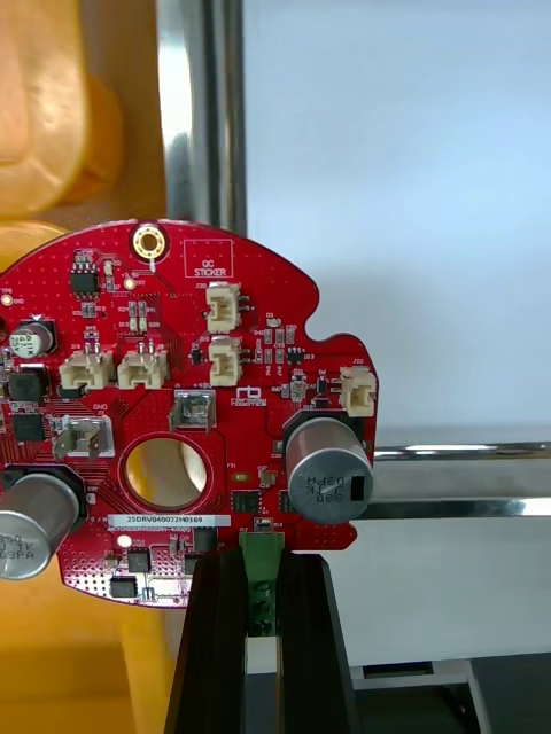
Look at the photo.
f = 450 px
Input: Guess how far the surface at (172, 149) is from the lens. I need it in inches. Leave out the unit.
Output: 6.6
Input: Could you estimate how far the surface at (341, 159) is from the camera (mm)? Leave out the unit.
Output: 186
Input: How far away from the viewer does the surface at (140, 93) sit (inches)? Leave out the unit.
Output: 7.0
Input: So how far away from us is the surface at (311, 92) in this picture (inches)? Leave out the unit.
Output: 7.0
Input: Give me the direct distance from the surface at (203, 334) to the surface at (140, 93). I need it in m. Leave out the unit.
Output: 0.129
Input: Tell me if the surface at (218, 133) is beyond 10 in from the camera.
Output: no
